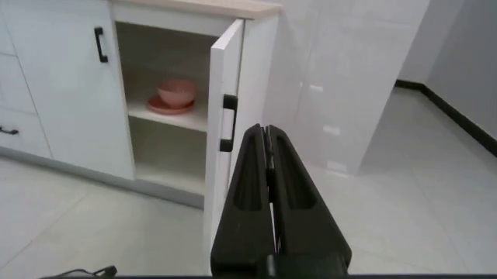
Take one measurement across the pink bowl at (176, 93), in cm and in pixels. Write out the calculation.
Real size ≈ 13.2 cm
Edge pixels: (158, 93), (195, 93)
Apparent size = 195 - 158 = 37 px
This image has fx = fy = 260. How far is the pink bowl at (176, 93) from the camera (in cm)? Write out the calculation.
Distance from the camera = focal length · real size / apparent size = 260 · 13.2 / 37 = 92.8 cm
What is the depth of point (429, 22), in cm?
225.9
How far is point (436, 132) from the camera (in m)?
1.894
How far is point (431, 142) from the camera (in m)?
1.777
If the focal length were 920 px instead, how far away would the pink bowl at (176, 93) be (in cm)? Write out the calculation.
Distance from the camera = focal length · real size / apparent size = 920 · 13.2 / 37 = 328.2 cm
